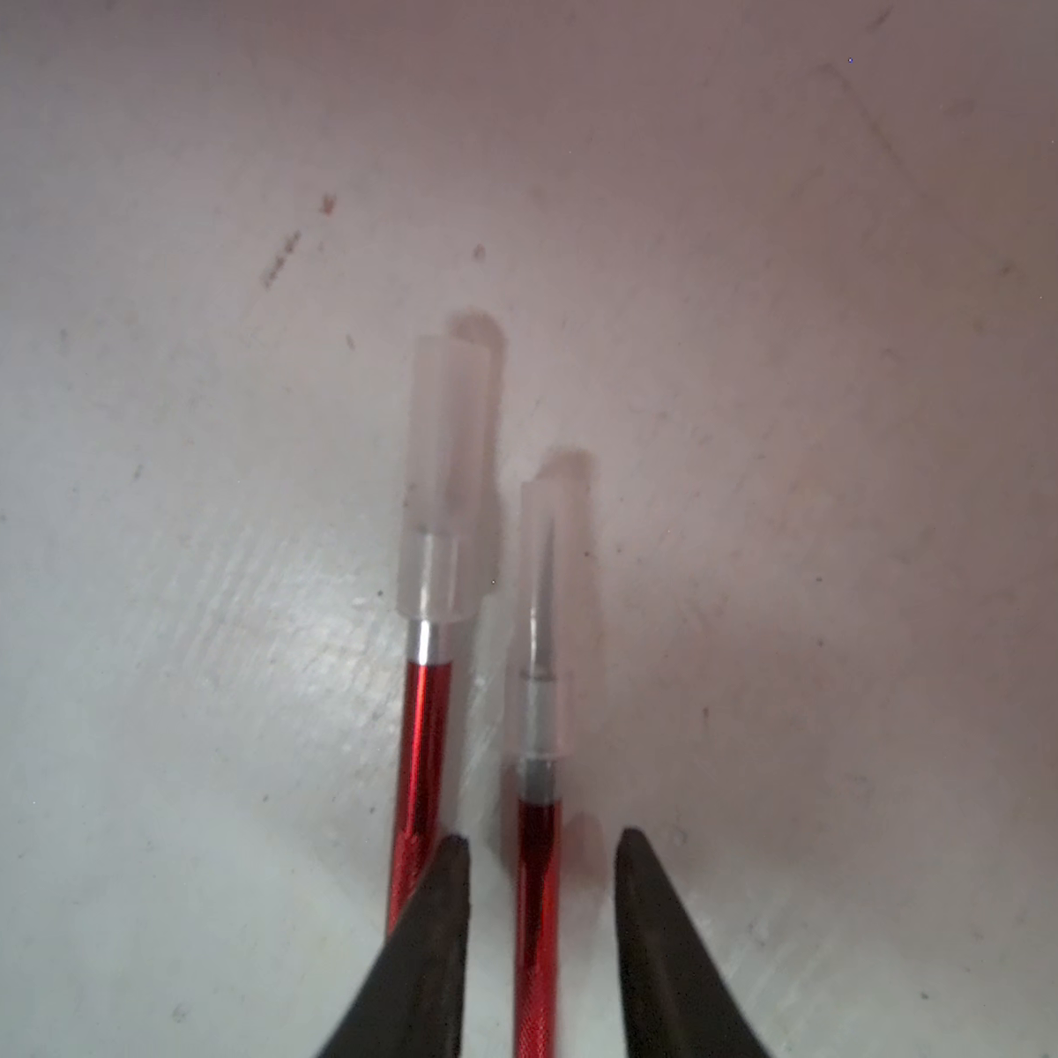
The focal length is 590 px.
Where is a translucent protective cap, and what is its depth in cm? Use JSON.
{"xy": [455, 365], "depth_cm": 9.8}
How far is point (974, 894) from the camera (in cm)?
10.3
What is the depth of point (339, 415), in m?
0.10
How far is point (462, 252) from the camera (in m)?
0.10
